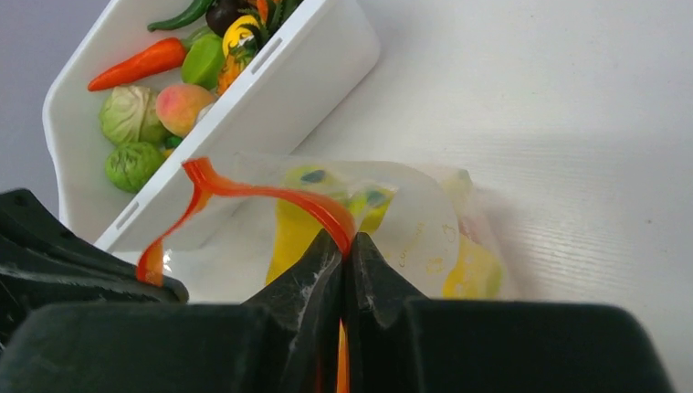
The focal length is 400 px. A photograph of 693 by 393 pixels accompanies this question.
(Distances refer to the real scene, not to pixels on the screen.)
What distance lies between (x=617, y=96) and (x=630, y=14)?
0.243 feet

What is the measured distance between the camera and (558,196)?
1.066 feet

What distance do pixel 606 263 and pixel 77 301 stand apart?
0.351 m

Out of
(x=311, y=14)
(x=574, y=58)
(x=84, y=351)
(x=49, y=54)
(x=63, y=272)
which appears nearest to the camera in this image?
(x=84, y=351)

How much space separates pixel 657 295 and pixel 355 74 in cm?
33.2

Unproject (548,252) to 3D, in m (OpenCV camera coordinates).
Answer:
(0.166, 0.046, 0.321)

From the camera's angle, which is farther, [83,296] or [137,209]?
[137,209]

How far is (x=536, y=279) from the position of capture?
321mm

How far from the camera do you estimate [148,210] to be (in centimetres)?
38.5

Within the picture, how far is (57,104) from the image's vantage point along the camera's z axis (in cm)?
54.4

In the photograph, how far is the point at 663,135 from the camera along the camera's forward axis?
0.970 ft

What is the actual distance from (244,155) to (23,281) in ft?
0.798

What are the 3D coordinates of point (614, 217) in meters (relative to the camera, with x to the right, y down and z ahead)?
(0.208, 0.017, 0.302)

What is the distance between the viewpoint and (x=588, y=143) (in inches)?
12.65

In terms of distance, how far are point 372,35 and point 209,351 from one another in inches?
16.52

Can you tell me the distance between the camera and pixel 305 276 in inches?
3.84

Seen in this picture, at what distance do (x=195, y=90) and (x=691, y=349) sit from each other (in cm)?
57.6

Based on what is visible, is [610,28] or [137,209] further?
[137,209]

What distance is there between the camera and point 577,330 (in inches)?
1.29

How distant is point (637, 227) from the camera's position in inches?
11.53

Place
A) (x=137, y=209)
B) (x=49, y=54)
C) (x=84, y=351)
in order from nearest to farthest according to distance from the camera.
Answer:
(x=84, y=351) → (x=137, y=209) → (x=49, y=54)

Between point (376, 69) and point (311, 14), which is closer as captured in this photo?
point (311, 14)

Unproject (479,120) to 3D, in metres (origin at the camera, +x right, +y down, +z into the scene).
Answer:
(0.127, -0.073, 0.373)
